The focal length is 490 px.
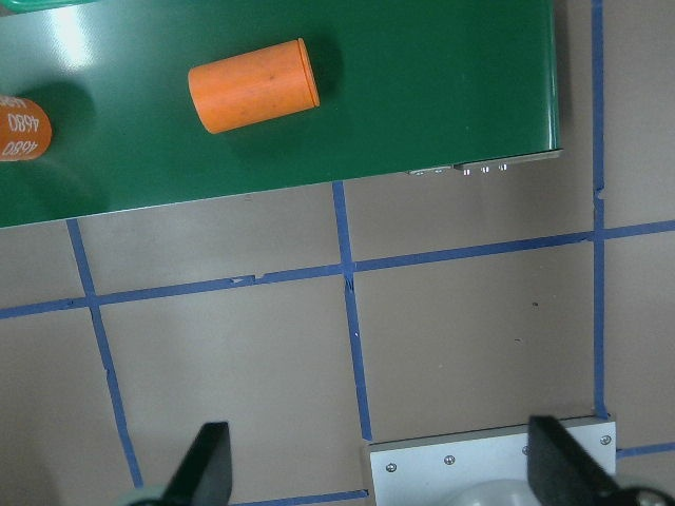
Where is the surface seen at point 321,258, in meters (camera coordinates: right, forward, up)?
(-0.017, 0.461, -0.005)

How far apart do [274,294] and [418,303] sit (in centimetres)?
13.8

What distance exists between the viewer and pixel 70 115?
0.363 metres

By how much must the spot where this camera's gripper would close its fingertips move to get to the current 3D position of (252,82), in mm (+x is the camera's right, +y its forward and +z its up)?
(-71, 171, 173)

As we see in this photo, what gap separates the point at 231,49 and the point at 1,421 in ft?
1.444

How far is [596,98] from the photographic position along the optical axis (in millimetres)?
430

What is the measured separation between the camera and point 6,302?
1.535 ft

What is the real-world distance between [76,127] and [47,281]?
0.577ft

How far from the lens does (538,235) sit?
0.459m

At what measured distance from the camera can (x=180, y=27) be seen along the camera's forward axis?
0.352m

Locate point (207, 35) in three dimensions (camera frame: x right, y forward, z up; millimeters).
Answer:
(-96, 354, 157)

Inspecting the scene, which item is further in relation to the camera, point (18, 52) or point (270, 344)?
point (270, 344)

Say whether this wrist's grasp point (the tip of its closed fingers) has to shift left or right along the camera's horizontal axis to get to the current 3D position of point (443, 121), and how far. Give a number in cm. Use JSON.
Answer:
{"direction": "right", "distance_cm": 6.5}

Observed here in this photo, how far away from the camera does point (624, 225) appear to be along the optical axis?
457 millimetres

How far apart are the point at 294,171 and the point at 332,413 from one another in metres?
0.260

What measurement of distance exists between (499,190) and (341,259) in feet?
0.520

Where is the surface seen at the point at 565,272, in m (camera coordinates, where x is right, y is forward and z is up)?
(0.215, 0.467, -0.018)

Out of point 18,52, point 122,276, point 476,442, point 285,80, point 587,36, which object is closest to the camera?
point 285,80

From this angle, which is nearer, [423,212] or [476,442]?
[423,212]

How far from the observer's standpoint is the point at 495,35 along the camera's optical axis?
35.3cm

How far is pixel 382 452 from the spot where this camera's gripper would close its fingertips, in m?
0.368

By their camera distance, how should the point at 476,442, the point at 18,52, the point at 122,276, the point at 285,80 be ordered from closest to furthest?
the point at 285,80
the point at 18,52
the point at 122,276
the point at 476,442

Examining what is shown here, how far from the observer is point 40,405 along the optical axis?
49.4 cm

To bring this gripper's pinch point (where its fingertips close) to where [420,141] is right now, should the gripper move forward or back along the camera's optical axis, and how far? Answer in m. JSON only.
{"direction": "forward", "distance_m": 0.207}

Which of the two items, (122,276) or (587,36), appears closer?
(587,36)

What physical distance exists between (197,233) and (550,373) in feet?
1.217

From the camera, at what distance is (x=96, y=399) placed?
493 millimetres
